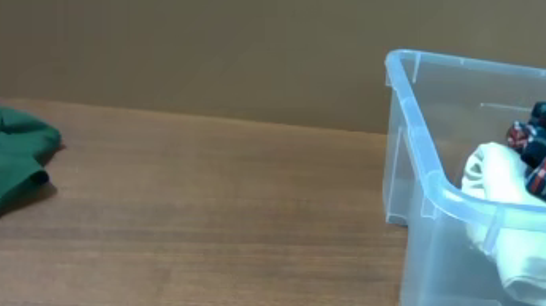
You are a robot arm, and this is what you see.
Where along the depth axis is the surface at (x=538, y=64), counting from the camera?
Around 0.566 metres.
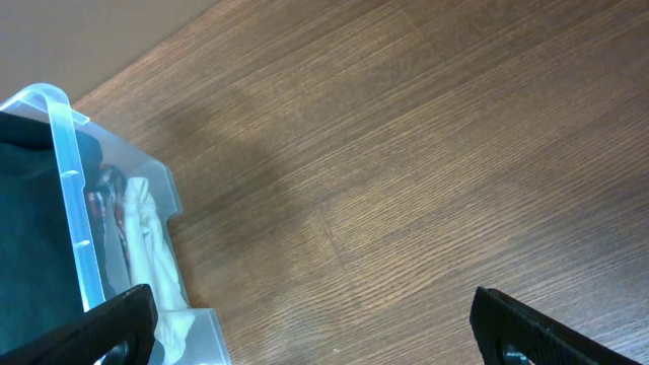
Where along the depth axis is the surface at (x=298, y=119), counting from the camera?
Around 0.332 metres.
